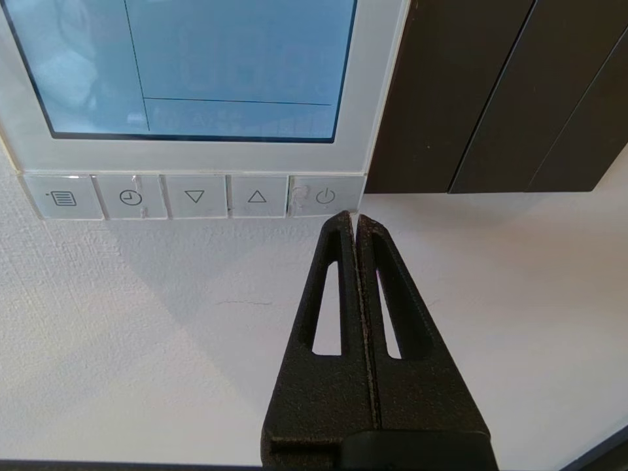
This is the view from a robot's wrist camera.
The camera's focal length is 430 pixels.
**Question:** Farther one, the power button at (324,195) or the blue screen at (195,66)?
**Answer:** power button

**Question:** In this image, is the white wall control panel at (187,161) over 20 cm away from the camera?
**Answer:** no

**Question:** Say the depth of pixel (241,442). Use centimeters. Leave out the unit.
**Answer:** 28.3

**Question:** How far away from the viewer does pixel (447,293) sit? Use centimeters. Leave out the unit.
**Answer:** 19.0

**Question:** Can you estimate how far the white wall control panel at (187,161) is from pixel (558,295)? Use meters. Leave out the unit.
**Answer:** 0.189

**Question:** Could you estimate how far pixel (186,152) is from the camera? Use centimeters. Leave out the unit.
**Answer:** 10.3

